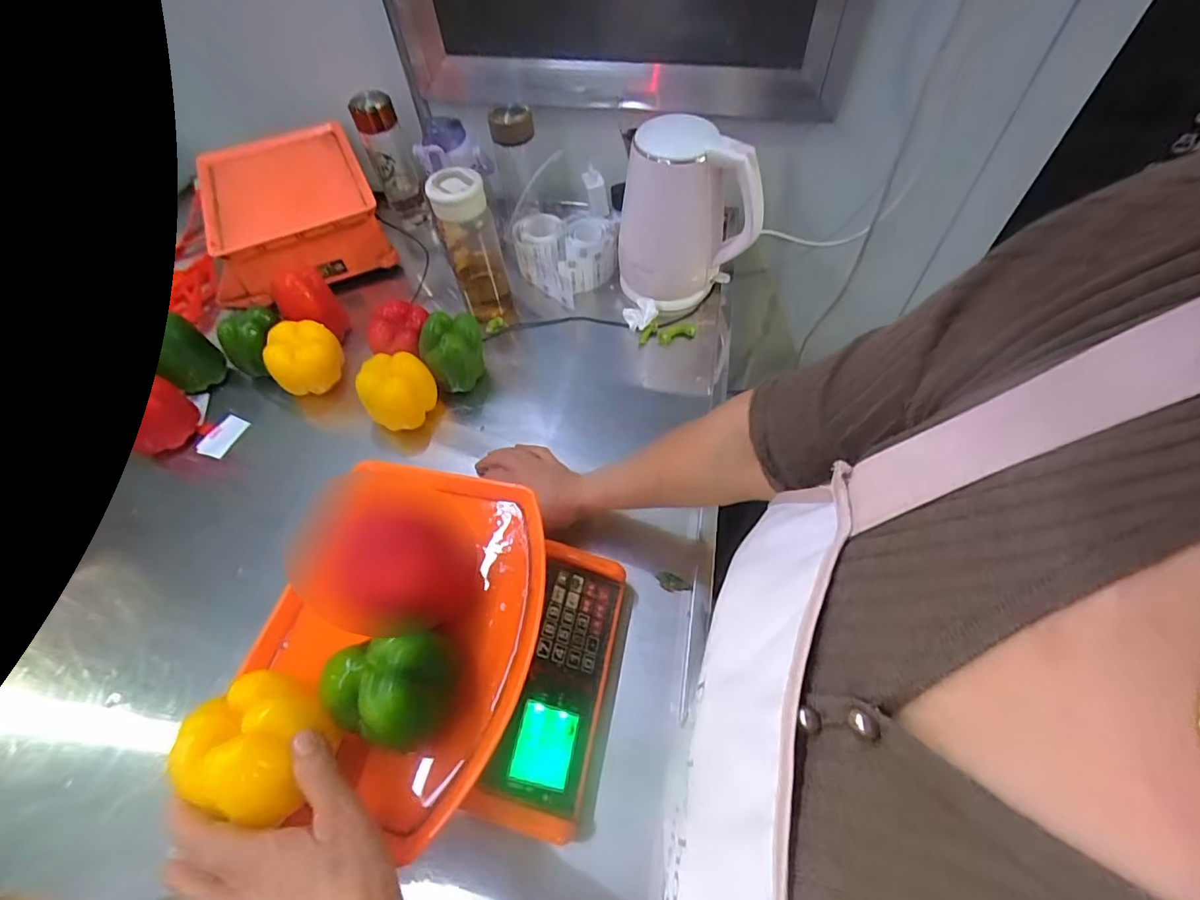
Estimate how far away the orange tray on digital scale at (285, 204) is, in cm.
83.1
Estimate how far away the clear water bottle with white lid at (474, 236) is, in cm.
72.1
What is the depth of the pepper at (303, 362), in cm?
69.7
